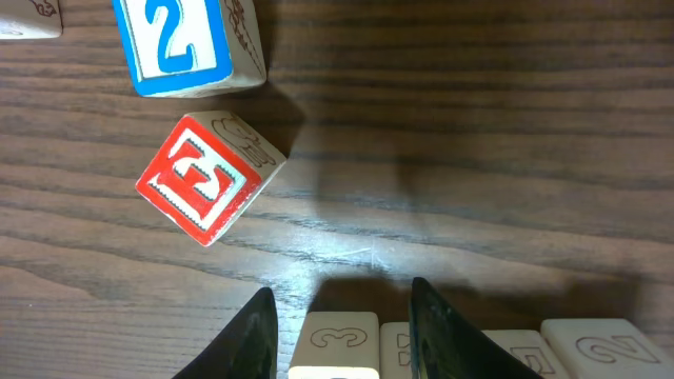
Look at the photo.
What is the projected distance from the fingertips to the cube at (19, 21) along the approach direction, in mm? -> 50 mm
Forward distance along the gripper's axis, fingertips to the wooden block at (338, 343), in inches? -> 0.5 in
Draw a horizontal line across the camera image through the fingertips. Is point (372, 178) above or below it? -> Above
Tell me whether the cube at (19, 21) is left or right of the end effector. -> Left
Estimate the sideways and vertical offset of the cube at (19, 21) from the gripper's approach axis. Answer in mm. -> Left 102 mm; up 74 mm
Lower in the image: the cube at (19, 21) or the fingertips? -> The fingertips
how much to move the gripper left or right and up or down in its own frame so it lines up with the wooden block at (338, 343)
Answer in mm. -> Right 2 mm; down 28 mm
